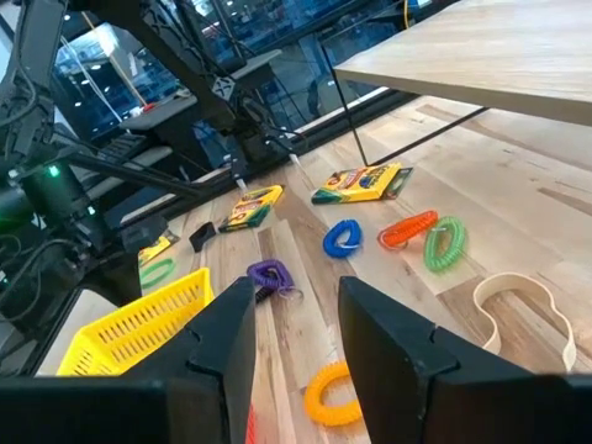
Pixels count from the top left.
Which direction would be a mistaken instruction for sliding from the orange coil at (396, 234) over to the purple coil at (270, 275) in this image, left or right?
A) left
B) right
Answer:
B
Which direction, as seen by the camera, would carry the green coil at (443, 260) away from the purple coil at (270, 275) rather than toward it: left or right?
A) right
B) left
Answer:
A
